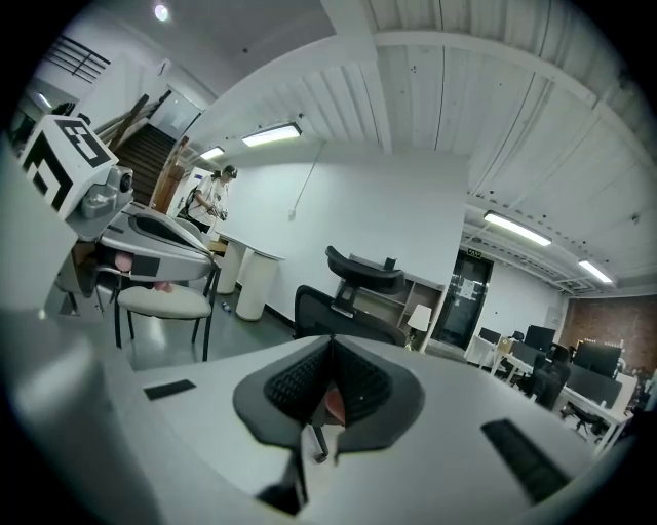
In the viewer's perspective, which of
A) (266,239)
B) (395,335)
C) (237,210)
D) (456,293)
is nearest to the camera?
(395,335)

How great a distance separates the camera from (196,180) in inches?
117.73

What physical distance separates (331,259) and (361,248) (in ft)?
3.33

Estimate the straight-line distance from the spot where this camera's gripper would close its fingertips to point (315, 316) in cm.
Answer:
58.4

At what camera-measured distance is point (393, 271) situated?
1.643ft

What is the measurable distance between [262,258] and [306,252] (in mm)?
501

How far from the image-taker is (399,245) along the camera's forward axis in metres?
1.41

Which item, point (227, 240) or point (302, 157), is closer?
point (227, 240)

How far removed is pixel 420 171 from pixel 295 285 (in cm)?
192.3

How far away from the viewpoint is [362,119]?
146.1 cm

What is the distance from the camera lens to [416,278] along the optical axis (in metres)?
1.25

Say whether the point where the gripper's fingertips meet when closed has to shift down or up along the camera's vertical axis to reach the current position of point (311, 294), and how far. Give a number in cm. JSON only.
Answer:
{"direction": "down", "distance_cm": 9.0}

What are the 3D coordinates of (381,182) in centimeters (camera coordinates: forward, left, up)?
(159.6, -55.9, 90.2)

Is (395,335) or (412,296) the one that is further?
(412,296)

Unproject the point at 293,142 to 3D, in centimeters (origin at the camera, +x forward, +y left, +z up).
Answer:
(224.4, 66.6, 206.6)

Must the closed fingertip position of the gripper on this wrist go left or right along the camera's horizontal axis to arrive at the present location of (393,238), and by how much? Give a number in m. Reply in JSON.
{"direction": "right", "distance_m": 0.610}

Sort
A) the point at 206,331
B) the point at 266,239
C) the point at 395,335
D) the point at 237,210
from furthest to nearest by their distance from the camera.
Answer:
the point at 237,210 → the point at 266,239 → the point at 206,331 → the point at 395,335

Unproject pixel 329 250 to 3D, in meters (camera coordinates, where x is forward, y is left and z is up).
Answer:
(0.594, 0.011, 0.043)

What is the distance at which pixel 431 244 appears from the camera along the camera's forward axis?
130.5 cm

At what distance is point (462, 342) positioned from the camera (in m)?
3.04

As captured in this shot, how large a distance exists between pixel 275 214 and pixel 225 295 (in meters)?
1.28

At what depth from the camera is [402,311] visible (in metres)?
1.21

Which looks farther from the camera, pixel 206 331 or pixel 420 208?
pixel 420 208

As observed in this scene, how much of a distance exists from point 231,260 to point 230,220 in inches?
46.79

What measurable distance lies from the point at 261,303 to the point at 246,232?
127.2 cm

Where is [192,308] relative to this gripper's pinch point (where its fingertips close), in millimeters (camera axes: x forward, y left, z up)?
(457, 641, -163)

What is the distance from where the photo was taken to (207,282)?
0.77m
